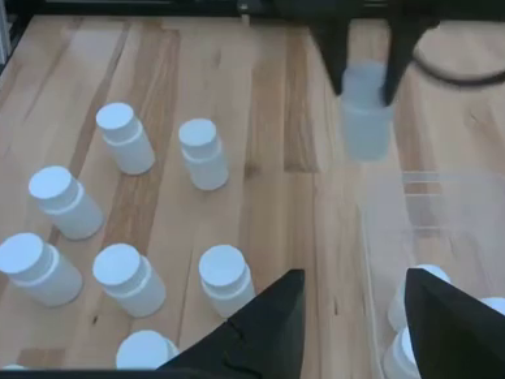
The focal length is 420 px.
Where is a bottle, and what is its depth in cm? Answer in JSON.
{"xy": [30, 261], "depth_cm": 32.6}
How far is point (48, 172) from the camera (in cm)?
37.2
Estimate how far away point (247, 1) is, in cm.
59.7
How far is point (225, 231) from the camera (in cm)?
42.7
